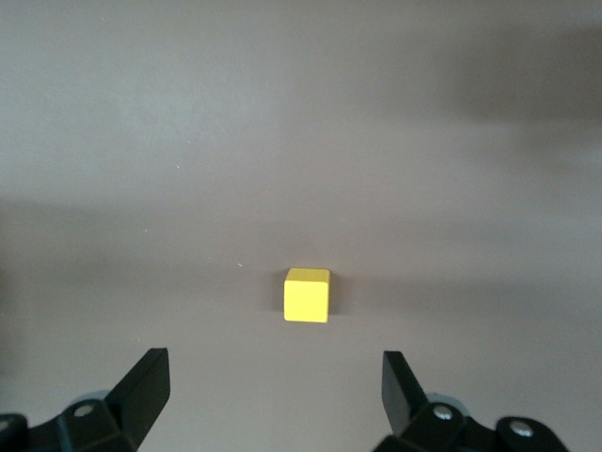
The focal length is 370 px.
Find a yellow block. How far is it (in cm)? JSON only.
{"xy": [307, 295], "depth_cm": 41.7}
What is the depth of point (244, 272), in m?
0.473
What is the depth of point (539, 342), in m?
0.449
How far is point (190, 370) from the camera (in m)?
0.510
